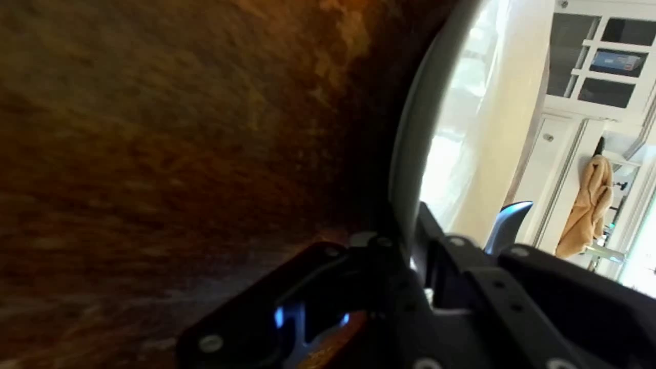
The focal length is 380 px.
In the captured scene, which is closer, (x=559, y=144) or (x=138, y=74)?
(x=138, y=74)

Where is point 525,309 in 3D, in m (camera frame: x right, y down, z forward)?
(0.045, 0.029, 0.088)

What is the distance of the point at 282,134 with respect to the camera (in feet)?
0.394

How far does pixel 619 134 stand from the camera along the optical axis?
1526 mm

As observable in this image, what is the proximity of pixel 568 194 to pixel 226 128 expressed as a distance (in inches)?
69.47

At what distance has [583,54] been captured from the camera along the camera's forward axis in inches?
63.79

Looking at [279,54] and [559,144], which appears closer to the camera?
[279,54]

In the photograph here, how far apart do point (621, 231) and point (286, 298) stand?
7.079 feet

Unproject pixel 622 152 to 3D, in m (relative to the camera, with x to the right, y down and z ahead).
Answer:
(1.299, -0.147, 1.680)

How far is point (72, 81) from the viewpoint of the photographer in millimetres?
70

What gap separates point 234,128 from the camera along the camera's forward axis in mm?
104

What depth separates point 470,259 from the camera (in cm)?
11.7

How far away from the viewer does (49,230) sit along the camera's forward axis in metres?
0.075

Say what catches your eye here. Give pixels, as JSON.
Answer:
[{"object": "plate", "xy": [491, 153]}]

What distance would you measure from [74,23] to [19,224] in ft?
0.126

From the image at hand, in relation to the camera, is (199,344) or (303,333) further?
(303,333)

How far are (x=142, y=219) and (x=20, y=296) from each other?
0.027 metres

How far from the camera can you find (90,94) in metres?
0.073
